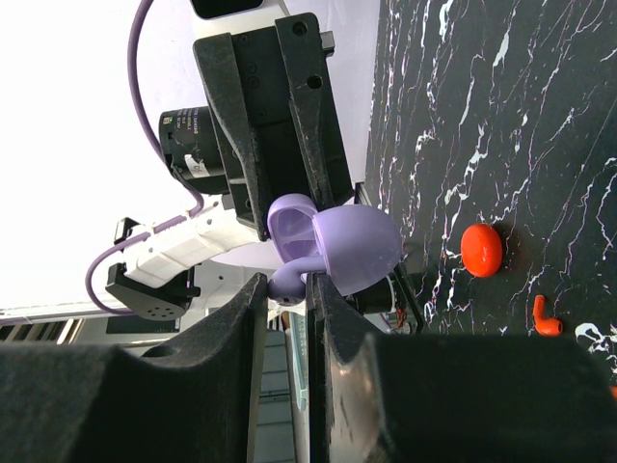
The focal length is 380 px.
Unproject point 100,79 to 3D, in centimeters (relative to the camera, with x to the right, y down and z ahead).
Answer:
(-36.7, -27.3, 66.0)

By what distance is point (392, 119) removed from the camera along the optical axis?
60.2 centimetres

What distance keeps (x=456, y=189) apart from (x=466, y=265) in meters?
0.093

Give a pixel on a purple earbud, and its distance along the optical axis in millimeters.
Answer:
[281,283], 138 millimeters

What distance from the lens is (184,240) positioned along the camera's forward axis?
39.0 cm

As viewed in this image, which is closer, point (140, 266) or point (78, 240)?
point (140, 266)

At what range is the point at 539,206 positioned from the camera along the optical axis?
285mm

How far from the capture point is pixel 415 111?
510 millimetres

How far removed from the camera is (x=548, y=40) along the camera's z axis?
0.263 metres

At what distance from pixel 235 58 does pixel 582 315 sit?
10.64 inches

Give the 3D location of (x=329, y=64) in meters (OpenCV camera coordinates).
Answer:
(0.037, -0.315, 0.696)

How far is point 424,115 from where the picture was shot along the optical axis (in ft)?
1.581

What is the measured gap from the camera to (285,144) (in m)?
0.213

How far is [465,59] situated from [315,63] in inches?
9.81

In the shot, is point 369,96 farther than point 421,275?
Yes

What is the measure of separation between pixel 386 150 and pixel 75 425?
26.09 inches

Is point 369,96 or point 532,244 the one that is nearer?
point 532,244

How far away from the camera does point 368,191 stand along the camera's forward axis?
787mm
